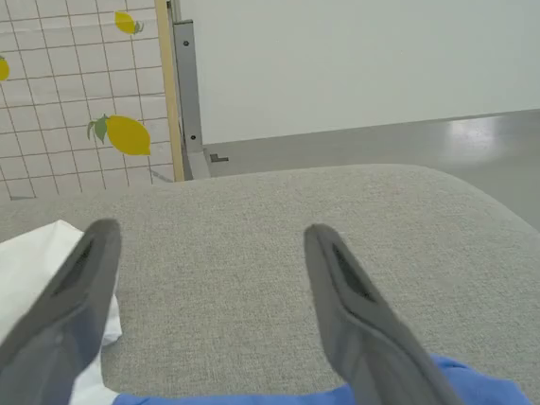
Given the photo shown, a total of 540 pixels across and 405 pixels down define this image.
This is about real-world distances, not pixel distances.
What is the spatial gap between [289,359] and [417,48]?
3.233 feet

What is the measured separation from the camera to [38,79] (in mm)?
757

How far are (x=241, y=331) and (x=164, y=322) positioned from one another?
0.151 feet

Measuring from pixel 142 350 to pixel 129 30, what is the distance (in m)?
0.65

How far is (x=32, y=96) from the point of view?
771 millimetres

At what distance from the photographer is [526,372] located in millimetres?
273

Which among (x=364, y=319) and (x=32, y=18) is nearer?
(x=364, y=319)

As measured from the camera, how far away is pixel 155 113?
842 millimetres

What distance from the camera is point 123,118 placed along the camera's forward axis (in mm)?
833

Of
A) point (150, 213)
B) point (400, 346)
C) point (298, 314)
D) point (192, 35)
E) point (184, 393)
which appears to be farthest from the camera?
point (192, 35)

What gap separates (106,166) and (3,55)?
0.27 m

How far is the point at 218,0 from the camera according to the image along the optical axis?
924 millimetres

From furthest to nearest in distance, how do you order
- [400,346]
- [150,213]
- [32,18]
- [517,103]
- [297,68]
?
[517,103], [297,68], [32,18], [150,213], [400,346]

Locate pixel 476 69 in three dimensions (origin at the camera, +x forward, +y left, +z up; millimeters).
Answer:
(1150, -471, 309)

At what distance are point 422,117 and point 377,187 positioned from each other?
2.701 ft

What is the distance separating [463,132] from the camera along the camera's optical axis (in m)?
1.34

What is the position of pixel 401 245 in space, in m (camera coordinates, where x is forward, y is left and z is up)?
(0.355, -0.093, -0.031)

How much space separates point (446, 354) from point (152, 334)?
0.16m

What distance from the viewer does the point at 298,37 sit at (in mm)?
1004

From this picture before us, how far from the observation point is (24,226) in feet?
1.16

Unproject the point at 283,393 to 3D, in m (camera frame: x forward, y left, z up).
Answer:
(0.238, -0.006, -0.095)

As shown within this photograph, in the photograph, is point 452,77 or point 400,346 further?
point 452,77

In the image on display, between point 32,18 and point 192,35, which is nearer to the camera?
point 32,18
